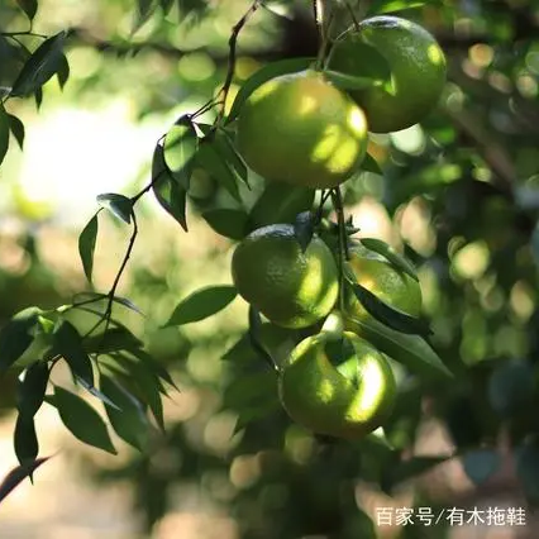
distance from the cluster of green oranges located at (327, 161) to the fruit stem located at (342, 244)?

about 0.108m

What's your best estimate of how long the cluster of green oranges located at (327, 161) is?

about 0.215m

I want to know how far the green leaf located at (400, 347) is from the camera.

about 1.063m

